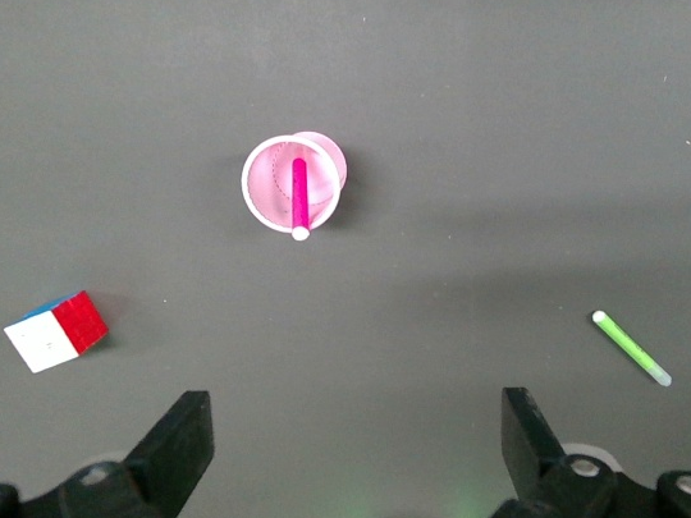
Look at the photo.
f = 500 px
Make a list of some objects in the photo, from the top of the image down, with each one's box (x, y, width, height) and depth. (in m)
- pink cup: [242, 132, 105, 108]; 0.512 m
- pink marker: [292, 157, 18, 83]; 0.474 m
- toy cube: [5, 290, 102, 83]; 0.540 m
- green marker: [592, 311, 80, 75]; 0.578 m

